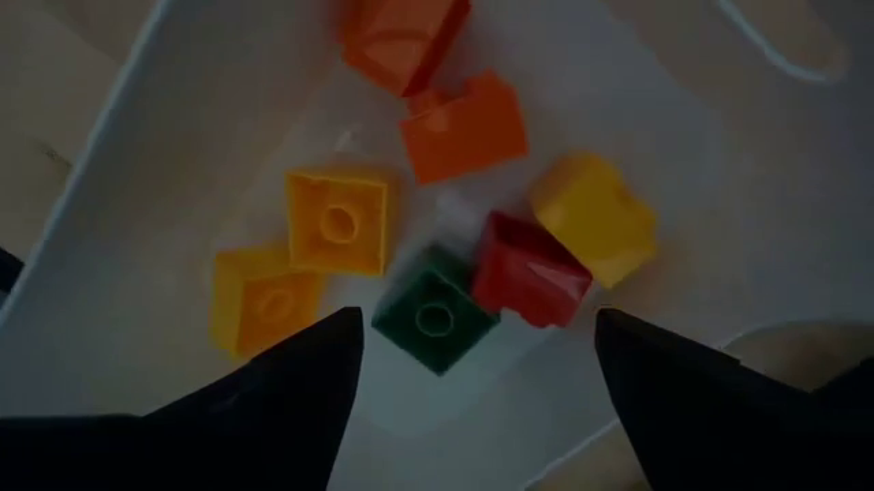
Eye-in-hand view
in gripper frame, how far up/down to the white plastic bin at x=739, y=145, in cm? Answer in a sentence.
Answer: The gripper's vertical error to the white plastic bin at x=739, y=145, expressed in its own frame, is 3.7 centimetres up.
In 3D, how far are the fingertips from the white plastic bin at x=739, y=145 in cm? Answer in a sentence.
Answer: The distance from the fingertips to the white plastic bin is 10.7 centimetres.
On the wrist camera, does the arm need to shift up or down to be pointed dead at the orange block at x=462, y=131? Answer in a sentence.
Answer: Going by the hand-eye camera, the hand must shift toward the orange block at x=462, y=131 up.
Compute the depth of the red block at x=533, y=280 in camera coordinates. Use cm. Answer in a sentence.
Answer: In this image, the depth of the red block at x=533, y=280 is roughly 13.4 centimetres.
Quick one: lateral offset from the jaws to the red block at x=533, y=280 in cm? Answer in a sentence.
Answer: In the left-right direction, the red block at x=533, y=280 is displaced from the claw by 1.7 centimetres to the right.
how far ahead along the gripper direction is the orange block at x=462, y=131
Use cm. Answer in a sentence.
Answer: Projected onto the approach axis, the distance from the fingertips to the orange block at x=462, y=131 comes to 3.2 centimetres.
